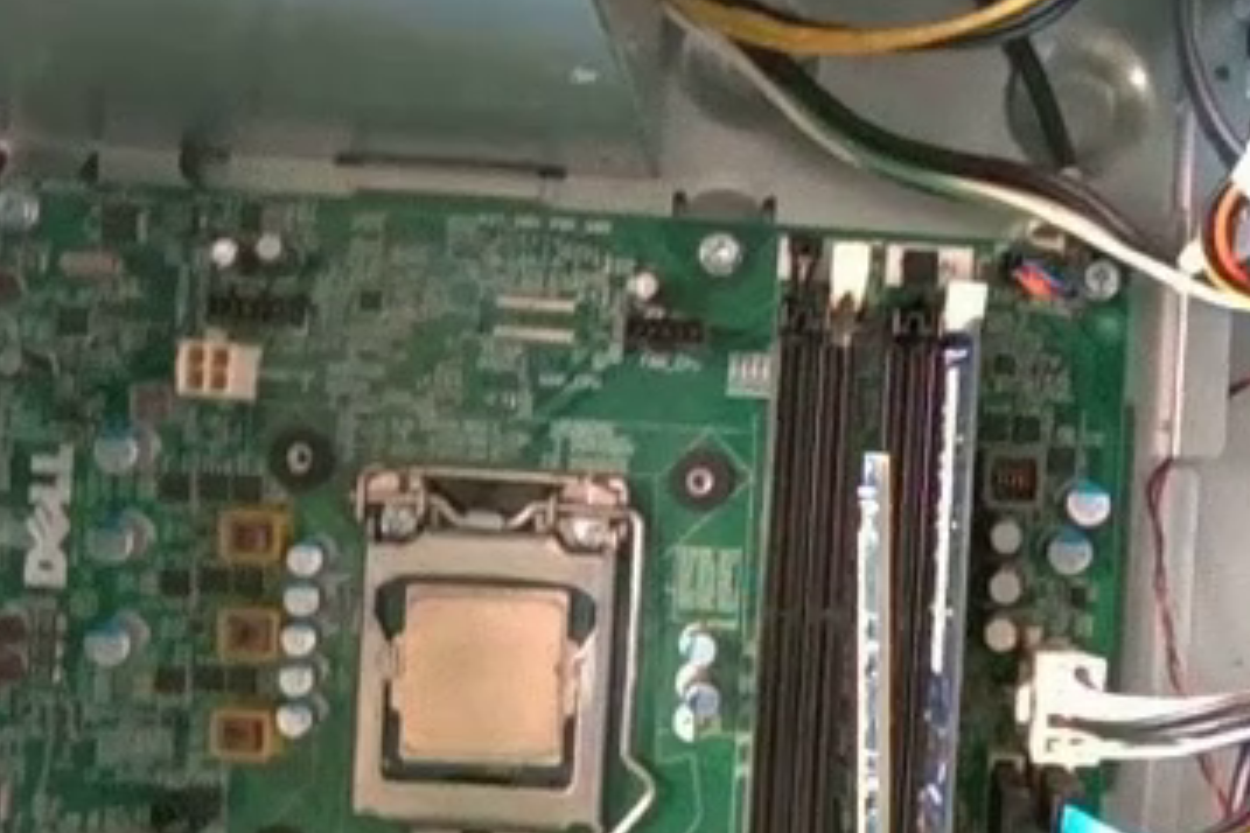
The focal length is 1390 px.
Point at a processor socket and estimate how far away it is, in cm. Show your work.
Pixel: (498, 575)
Endpoints: (363, 661), (633, 665)
Apparent size = √((633 - 363)² + (665 - 661)²) = 270 px
Actual size ≈ 5.0 cm
Distance = focal length · actual size / apparent size = 1390 · 5.0 / 270 = 25.7 cm
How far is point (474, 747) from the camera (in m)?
0.257
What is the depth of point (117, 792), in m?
0.260
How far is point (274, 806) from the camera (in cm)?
26.1
